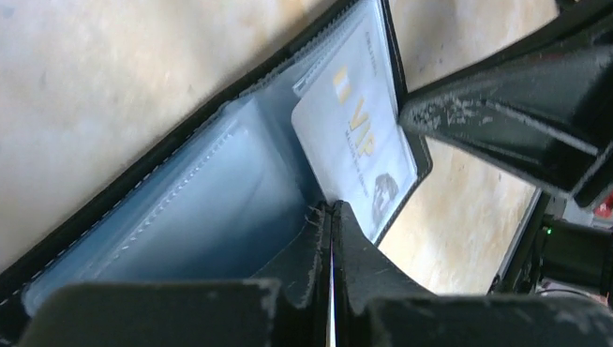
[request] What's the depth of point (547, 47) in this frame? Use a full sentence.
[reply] The depth of point (547, 47) is 148 mm.
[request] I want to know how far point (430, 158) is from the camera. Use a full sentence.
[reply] The distance between the lens and point (430, 158) is 208 mm.
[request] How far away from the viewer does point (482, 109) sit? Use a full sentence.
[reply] Along the camera's viewing axis, point (482, 109) is 162 mm out.
